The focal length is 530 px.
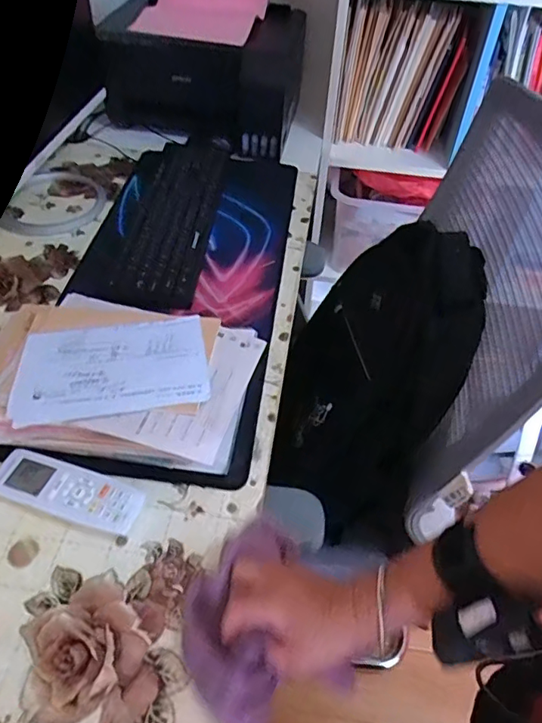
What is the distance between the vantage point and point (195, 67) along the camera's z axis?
3.061ft

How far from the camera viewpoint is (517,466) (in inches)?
45.58

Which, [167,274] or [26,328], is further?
[167,274]

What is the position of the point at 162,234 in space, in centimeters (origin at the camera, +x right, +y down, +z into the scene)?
(-16.4, -19.0, 79.7)

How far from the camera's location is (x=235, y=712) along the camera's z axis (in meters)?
0.423

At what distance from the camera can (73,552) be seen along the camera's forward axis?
1.677 feet

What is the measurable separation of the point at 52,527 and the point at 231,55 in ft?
2.631

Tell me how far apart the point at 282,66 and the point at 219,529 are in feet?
2.829

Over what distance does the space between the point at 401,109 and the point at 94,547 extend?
1021mm

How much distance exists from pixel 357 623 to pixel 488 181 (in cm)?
55.5

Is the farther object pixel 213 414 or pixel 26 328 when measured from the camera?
pixel 26 328

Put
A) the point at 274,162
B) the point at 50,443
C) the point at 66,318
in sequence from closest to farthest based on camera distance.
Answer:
the point at 50,443 → the point at 66,318 → the point at 274,162

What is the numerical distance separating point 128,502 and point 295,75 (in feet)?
2.931

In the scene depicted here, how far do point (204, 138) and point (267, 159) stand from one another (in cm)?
12.8

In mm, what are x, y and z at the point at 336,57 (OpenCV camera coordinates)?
(125, -578, 1002)

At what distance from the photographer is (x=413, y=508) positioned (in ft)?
2.279

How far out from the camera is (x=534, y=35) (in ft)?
3.171

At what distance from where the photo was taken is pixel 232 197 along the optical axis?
90.3 cm

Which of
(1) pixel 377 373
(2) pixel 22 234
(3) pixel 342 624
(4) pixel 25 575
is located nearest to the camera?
(3) pixel 342 624

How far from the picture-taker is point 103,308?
652mm

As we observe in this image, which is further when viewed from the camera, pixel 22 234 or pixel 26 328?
pixel 22 234

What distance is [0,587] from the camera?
0.488 meters

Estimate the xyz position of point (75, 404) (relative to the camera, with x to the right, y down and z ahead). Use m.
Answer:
(-0.200, 0.044, 0.543)
